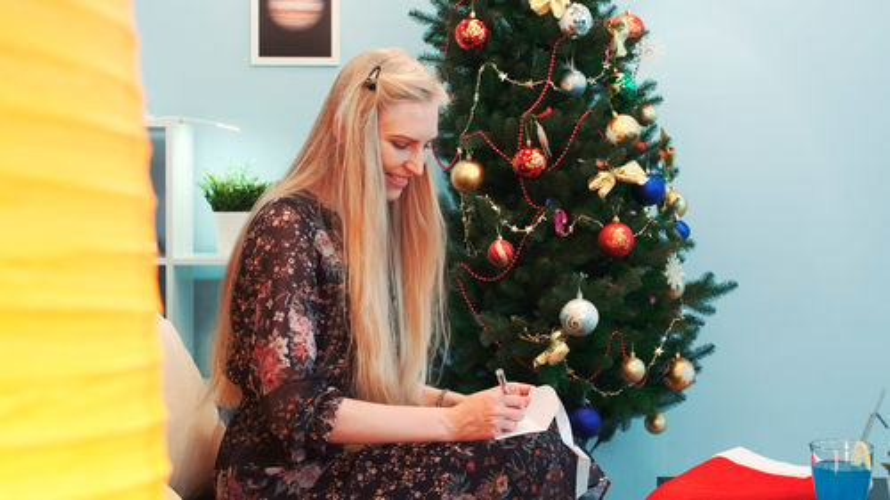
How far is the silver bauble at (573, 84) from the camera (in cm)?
247.9
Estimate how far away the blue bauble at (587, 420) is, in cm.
248.6
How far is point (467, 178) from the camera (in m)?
2.533
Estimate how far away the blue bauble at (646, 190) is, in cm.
252.5
